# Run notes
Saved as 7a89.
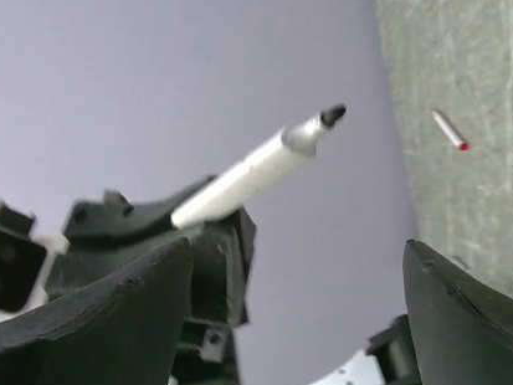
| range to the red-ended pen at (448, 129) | 558 millimeters |
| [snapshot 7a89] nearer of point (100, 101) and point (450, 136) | Point (450, 136) |
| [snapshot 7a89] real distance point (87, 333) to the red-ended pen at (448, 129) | 546 millimeters |
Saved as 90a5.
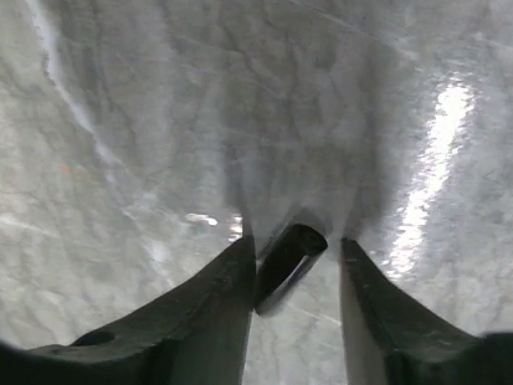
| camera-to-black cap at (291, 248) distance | 143 millimeters |
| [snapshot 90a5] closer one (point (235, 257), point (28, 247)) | Point (235, 257) |
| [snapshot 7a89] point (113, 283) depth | 109 millimeters |
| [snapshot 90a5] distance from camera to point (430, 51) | 113 millimeters |
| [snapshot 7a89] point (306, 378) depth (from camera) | 800 millimeters |
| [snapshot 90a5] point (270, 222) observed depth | 146 millimeters |
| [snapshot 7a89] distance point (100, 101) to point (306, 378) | 556 millimeters |
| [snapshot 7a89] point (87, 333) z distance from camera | 86 millimeters |
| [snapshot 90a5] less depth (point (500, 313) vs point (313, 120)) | Point (313, 120) |
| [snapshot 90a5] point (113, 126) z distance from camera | 137 millimeters |
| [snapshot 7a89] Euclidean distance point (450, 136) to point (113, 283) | 523 millimeters |
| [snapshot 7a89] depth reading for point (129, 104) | 799 millimeters |
